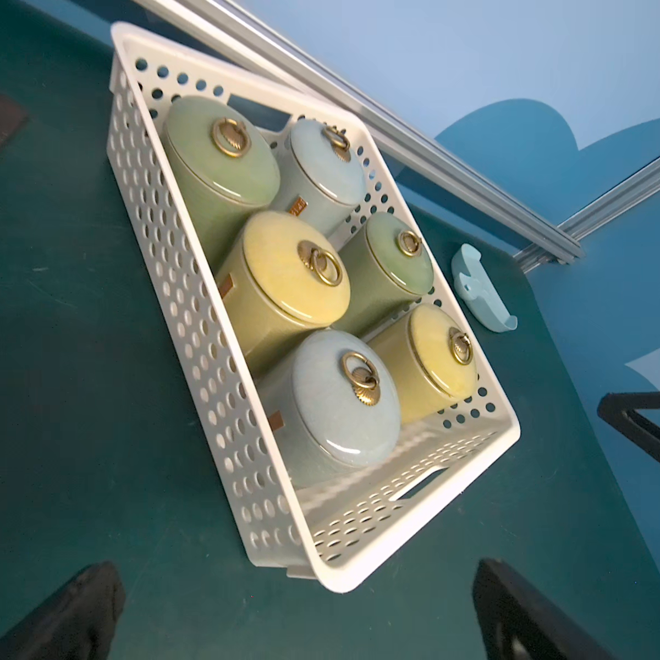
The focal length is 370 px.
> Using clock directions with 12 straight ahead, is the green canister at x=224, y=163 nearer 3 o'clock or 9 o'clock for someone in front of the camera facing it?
3 o'clock
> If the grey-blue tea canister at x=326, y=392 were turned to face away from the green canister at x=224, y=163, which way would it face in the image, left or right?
right
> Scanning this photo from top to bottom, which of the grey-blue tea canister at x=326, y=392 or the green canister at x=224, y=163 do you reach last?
the grey-blue tea canister
